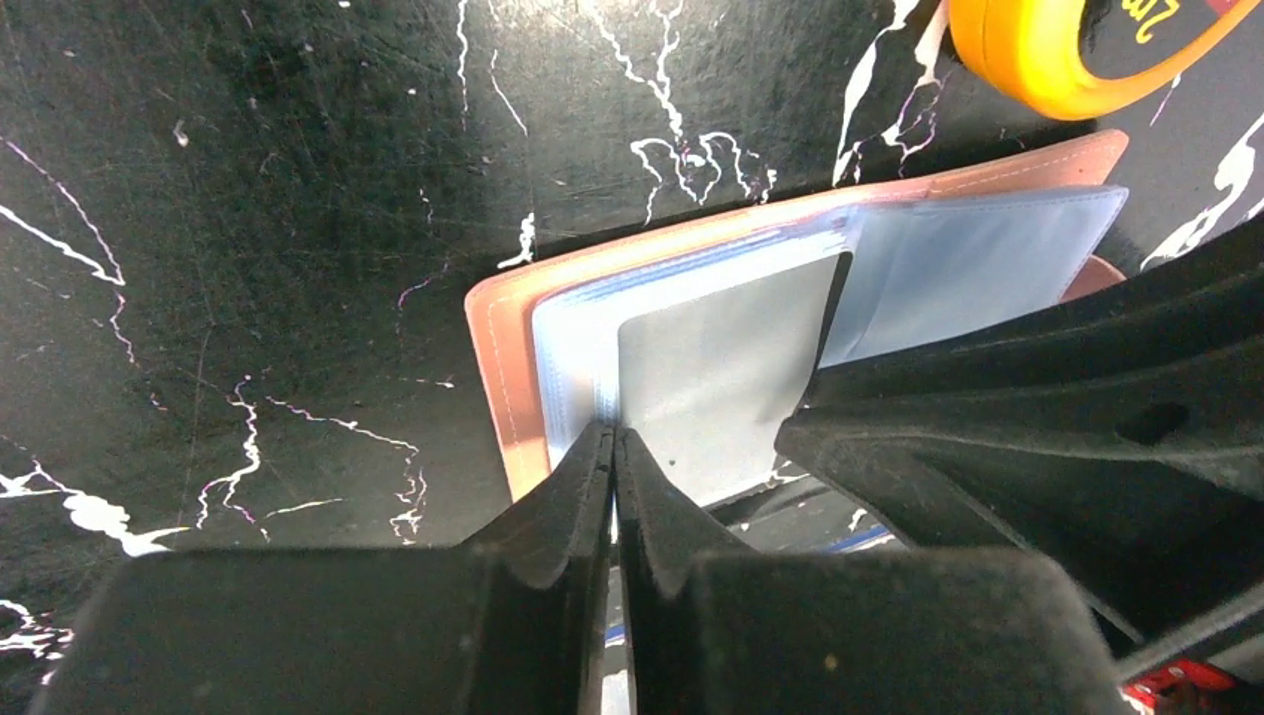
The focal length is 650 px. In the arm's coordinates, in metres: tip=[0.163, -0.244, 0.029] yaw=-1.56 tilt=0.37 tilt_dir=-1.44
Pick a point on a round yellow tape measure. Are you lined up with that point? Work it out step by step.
Round yellow tape measure: pixel (1015, 36)
Going straight down, the gripper lands at: (590, 398)
Offset right in the image ≈ 0.066 m
Offset up in the image ≈ 0.083 m
Image right, in the arm's axes = (cos(yaw), sin(yaw)) = (cos(-1.56), sin(-1.56)) = (0.011, -1.000)
Image up, in the arm's axes = (-sin(yaw), cos(yaw)) = (1.000, 0.011)
Move = offset right · image right + offset up · image up = 0.066 · (0.011, -1.000) + 0.083 · (1.000, 0.011) = (0.084, -0.065) m
New position = tip + move = (0.163, -0.244) + (0.084, -0.065) = (0.247, -0.309) m
Length of the move = √(0.084² + (-0.065)²) = 0.106 m
Lined up (within 0.02 m)? 0.106 ≥ 0.02, so no
